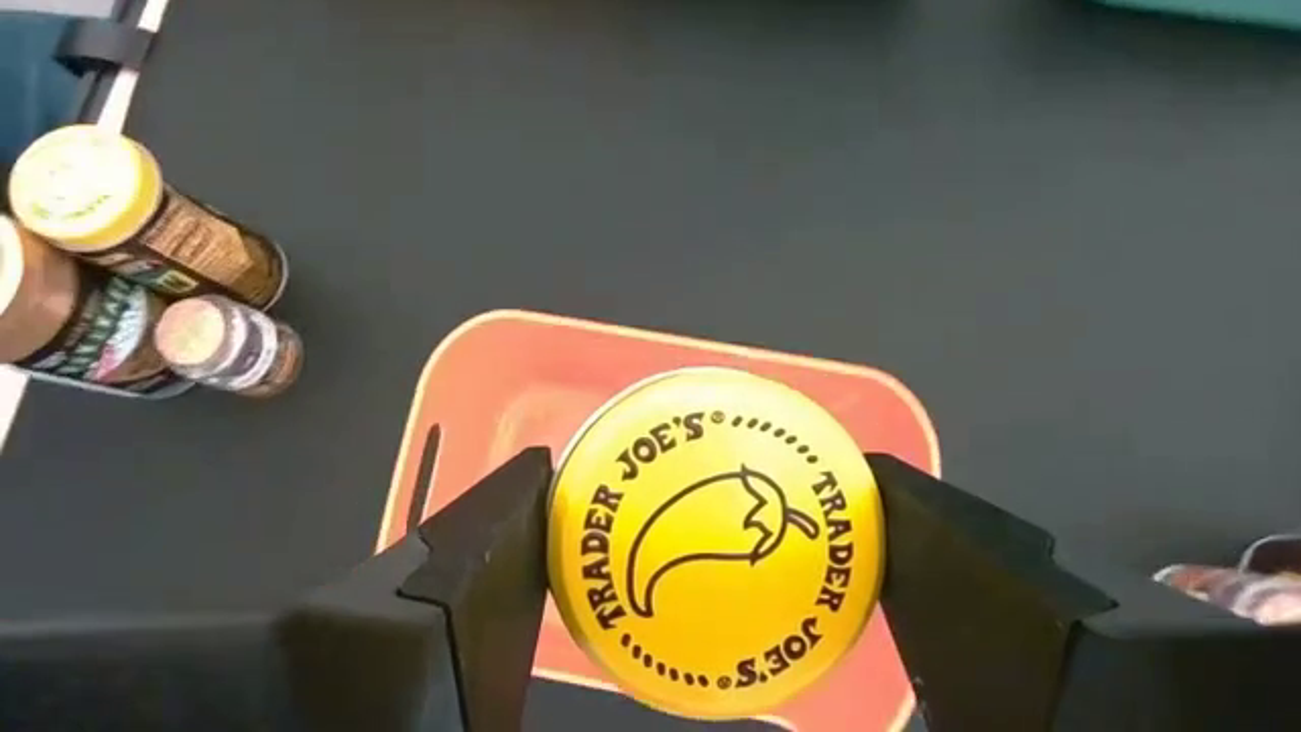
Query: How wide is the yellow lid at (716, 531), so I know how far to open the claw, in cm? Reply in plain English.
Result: Just about 4.8cm.
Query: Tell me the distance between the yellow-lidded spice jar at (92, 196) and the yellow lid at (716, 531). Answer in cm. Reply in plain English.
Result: Roughly 28.9cm in a straight line.
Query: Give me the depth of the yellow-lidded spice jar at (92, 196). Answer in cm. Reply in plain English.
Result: 25.1cm or so.
